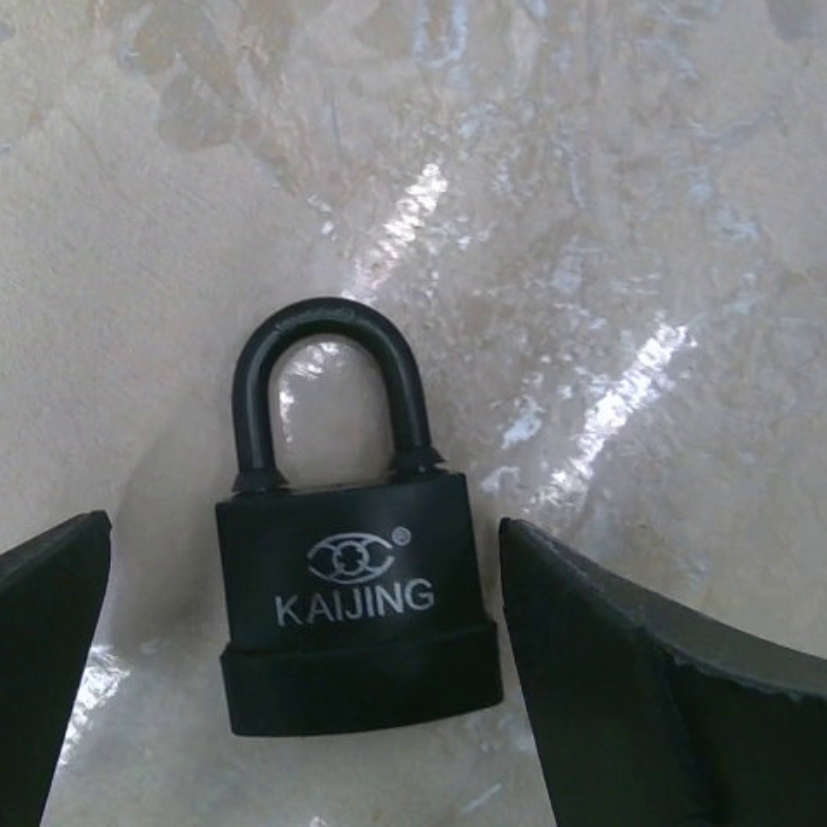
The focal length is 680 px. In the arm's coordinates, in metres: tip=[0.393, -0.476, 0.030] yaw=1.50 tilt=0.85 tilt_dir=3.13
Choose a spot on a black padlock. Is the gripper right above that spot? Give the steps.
Black padlock: at (354, 594)
Going straight down, the gripper lands at: (301, 529)
Error right in the picture ≈ 0.012 m
Error up in the picture ≈ -0.010 m
Picture right, in the arm's axes = (cos(yaw), sin(yaw)) = (cos(1.50), sin(1.50)) = (0.071, 0.997)
Picture up, in the arm's axes = (-sin(yaw), cos(yaw)) = (-0.997, 0.071)
Move = error right × picture right + error up × picture up = 0.012 × (0.071, 0.997) + (-0.010) × (-0.997, 0.071) = (0.011, 0.011) m
Goal = tip + move = (0.393, -0.476) + (0.011, 0.011) = (0.404, -0.465) m
Distance to move = √(0.011² + 0.011²) = 0.016 m
Lined up (within 0.02 m)? 0.016 < 0.02, so yes
